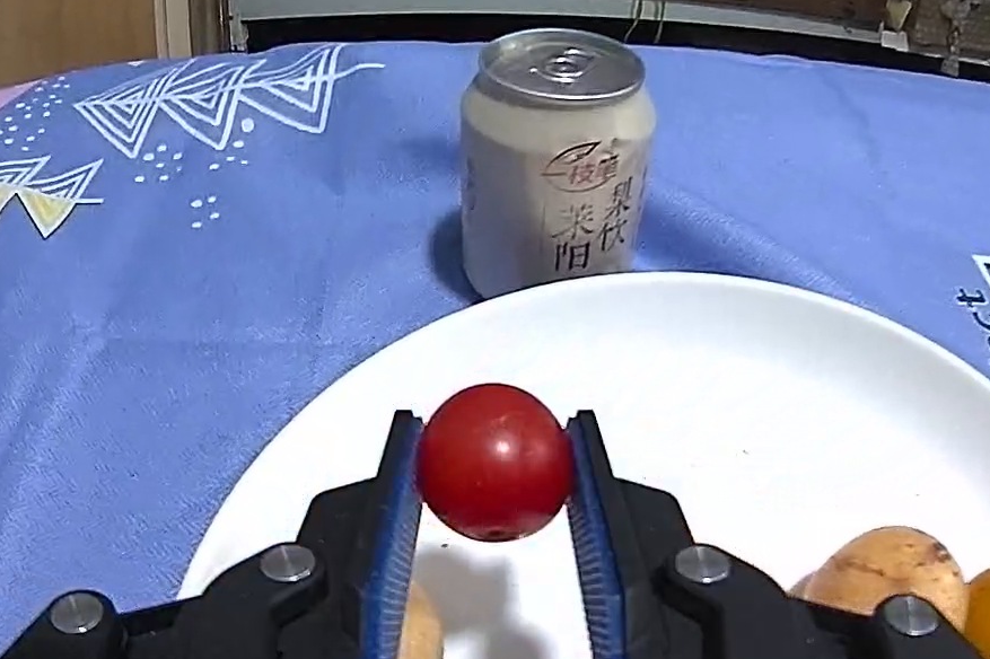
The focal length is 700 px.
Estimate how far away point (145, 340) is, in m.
0.236
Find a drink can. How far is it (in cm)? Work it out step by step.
Pixel: (559, 163)
Edges: (463, 164), (651, 161)
Span in the image = sqrt((651 - 463)^2 + (164 - 161)^2) = 188 px
Physical span: about 6.0 cm
Depth = focal length * physical span / span in the image = 700 * 6.0 / 188 = 22.3 cm
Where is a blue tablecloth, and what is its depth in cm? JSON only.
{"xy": [49, 332], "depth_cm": 23.4}
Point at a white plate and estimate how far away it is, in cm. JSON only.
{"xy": [728, 354], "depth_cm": 21.1}
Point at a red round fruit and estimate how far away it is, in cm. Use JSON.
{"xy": [493, 462], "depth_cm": 10.4}
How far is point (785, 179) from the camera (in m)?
0.314
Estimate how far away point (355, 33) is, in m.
1.195
